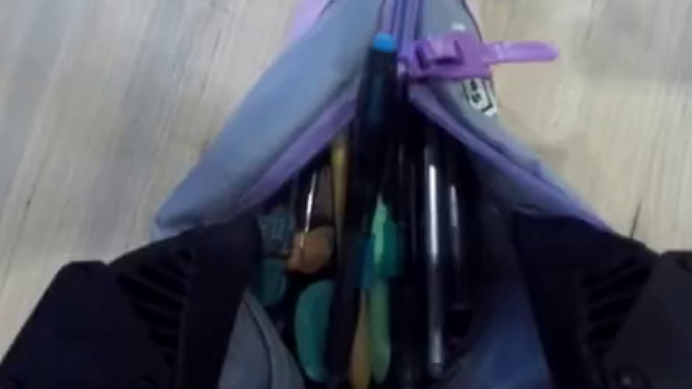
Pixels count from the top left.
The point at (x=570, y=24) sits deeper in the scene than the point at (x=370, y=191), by 7.3 centimeters.
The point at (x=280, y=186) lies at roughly 21.1 centimeters from the camera.
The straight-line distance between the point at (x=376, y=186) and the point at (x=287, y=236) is 4.1 centimeters.
